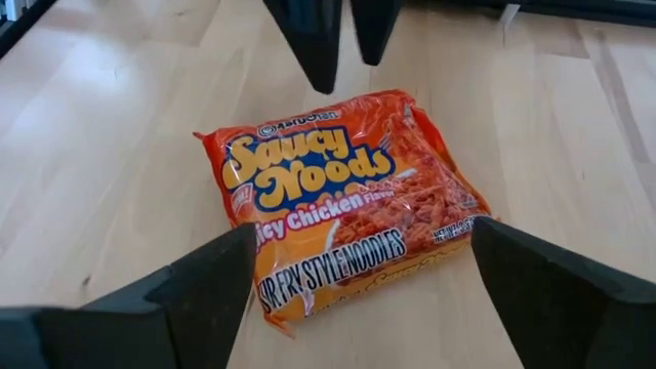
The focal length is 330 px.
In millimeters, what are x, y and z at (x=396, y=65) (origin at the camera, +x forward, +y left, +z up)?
(269, -56, 96)

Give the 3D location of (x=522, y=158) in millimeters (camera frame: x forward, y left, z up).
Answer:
(228, -134, 18)

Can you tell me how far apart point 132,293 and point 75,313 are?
0.076ft

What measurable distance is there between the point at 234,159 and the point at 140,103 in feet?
0.38

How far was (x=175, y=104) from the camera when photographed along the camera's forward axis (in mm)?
236

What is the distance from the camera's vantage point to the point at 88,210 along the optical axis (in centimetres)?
19.2

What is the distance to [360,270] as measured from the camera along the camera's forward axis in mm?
146

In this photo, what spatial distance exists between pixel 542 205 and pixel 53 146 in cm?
31.5

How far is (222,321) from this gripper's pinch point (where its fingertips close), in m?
0.05

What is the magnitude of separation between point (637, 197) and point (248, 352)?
10.16 inches

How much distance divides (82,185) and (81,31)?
0.502 ft

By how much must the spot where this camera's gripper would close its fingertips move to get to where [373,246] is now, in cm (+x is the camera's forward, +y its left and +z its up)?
(4.0, -1.0, -0.9)

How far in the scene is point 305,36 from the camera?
149 millimetres

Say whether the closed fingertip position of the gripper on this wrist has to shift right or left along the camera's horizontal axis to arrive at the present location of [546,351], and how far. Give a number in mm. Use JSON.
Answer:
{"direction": "right", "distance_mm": 39}

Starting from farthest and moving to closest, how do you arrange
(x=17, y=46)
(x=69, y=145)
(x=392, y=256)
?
(x=17, y=46), (x=69, y=145), (x=392, y=256)

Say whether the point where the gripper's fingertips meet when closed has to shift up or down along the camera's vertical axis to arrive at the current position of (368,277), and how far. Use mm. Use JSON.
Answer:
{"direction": "down", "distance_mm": 23}

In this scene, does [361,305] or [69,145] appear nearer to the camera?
[361,305]

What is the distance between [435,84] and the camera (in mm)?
260

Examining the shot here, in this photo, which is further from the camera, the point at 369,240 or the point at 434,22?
the point at 434,22

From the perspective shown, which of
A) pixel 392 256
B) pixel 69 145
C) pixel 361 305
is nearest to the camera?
pixel 392 256

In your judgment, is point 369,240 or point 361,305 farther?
point 361,305

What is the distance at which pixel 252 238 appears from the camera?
0.345 ft

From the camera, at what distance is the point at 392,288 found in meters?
0.18

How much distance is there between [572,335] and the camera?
0.219 feet

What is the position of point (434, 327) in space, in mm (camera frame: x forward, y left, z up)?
(170, -55, -73)

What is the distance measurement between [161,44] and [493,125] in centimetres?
26.4

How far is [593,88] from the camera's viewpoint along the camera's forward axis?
26.8 centimetres
